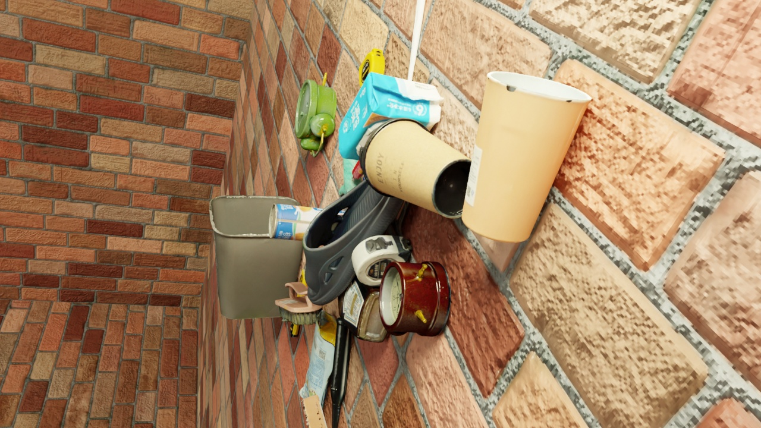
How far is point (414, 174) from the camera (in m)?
0.532
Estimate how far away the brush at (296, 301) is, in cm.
101.8
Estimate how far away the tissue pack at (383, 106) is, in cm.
67.1
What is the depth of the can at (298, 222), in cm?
84.5
